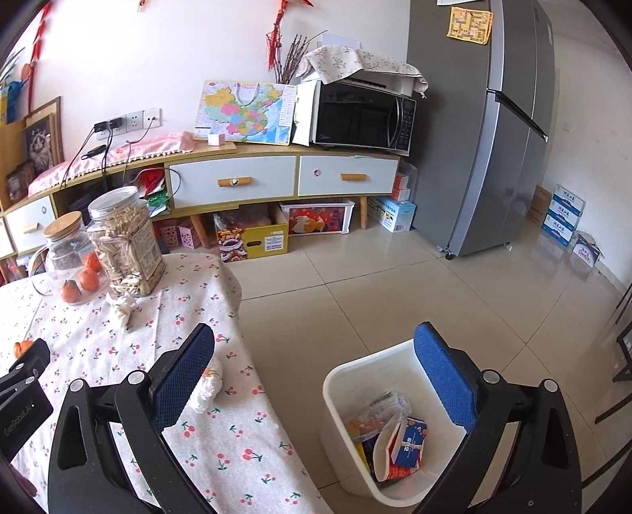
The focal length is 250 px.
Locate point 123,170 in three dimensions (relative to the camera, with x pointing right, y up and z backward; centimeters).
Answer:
(-66.7, 29.8, -62.1)

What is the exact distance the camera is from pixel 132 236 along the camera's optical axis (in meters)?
0.268

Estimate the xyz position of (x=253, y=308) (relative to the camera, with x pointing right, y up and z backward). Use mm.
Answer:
(-193, -158, -737)

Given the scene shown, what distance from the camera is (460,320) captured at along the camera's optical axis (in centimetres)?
75.7

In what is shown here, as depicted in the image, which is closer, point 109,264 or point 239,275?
point 109,264

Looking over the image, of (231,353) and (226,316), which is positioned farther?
(226,316)

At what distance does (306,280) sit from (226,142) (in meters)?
0.630

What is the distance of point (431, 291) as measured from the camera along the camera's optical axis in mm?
877

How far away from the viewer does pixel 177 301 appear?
31.1cm

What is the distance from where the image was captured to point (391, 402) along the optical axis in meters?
0.388

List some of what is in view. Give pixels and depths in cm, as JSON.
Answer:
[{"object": "grey fridge", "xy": [487, 124], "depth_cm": 70.8}, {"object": "white trash bin", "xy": [347, 380], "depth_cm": 32.5}, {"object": "microwave", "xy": [363, 114], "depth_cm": 82.0}, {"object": "carton", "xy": [409, 442], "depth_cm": 33.2}, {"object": "low cabinet", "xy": [275, 176], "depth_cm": 88.4}]

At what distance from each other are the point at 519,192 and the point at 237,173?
4.764 feet

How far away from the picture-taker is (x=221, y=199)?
84.9 centimetres

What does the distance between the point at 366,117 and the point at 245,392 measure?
95.2 centimetres

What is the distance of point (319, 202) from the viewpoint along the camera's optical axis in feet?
3.523

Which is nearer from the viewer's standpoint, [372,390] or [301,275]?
[372,390]

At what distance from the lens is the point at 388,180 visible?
3.550 feet

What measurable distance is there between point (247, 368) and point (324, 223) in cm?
92.7
